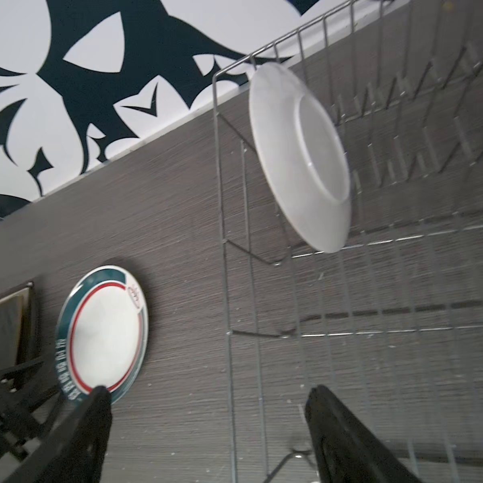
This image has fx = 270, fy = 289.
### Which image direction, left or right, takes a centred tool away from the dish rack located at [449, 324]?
Left

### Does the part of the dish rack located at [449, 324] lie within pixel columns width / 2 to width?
Yes

